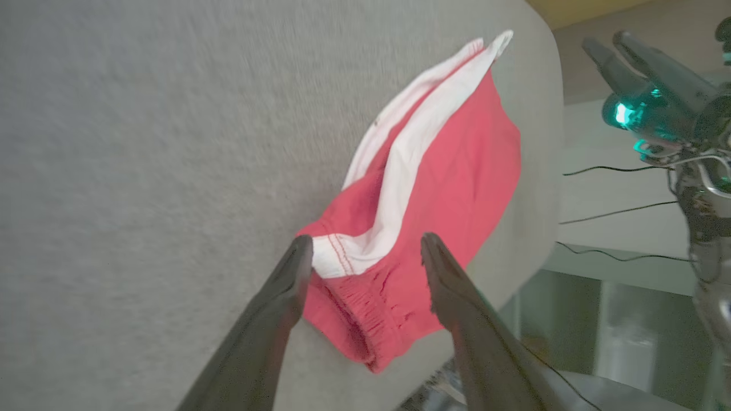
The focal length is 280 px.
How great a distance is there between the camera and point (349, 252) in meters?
0.127

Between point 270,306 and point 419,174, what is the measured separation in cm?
14.3

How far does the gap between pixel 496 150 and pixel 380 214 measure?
213mm

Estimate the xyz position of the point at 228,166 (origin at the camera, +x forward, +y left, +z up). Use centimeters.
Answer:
(13.9, 6.8, 2.6)

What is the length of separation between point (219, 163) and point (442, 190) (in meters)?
0.159

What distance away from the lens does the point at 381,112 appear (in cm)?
20.1

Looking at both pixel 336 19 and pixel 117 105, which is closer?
pixel 117 105

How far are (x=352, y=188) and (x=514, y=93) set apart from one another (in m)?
0.316

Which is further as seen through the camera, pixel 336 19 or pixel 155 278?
pixel 336 19

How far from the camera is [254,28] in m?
0.141

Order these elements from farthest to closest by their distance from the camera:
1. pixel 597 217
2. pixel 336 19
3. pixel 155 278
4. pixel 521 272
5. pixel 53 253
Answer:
pixel 597 217 → pixel 521 272 → pixel 336 19 → pixel 155 278 → pixel 53 253

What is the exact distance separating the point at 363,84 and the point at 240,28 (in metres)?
0.081

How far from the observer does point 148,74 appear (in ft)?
0.377

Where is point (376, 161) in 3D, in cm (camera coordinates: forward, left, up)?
(19.2, -0.8, 3.8)

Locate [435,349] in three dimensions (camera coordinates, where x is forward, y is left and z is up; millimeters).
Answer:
(312, -79, -149)

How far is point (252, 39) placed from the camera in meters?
0.141

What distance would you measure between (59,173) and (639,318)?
1232 millimetres

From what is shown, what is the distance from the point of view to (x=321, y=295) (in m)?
0.152

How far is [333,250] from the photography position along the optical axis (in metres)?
0.125

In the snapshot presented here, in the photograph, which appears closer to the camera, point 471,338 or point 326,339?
point 471,338

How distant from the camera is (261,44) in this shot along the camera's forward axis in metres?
0.144

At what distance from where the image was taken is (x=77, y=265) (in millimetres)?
106

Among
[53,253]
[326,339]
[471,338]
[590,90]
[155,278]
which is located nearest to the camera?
[471,338]
